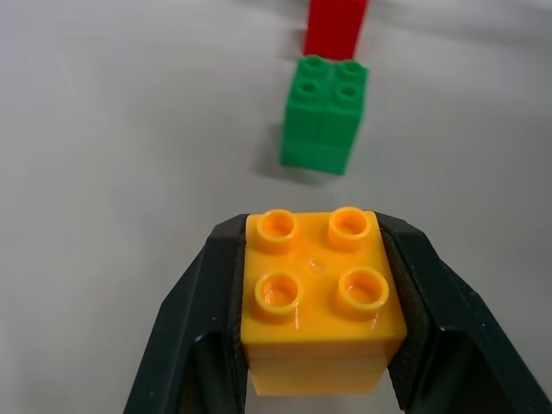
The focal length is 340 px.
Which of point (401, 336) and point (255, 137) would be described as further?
point (255, 137)

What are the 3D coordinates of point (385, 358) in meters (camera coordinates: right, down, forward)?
(0.023, 0.032, 0.071)

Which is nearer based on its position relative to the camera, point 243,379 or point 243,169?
point 243,379

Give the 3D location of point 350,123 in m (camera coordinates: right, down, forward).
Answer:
(0.030, -0.034, 0.137)

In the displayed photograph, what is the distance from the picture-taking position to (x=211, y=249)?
0.075 metres

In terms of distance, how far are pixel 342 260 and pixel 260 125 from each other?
0.118 meters

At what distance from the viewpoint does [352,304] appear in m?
0.064

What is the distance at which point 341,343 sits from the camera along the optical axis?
6.5 cm

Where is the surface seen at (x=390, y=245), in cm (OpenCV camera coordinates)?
(2.6, 0.8, 7.7)

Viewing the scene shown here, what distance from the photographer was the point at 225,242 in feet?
0.254

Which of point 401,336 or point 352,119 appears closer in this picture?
point 401,336

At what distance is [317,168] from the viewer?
0.160 metres

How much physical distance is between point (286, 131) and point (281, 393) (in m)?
0.101

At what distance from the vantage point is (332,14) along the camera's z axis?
182mm

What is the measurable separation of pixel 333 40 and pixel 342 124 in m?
0.083

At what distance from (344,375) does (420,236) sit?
0.037 metres

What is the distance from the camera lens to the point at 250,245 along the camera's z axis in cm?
8.1

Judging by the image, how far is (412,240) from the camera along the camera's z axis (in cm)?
7.6

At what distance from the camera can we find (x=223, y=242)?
7.7 cm

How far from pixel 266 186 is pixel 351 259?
0.278 ft
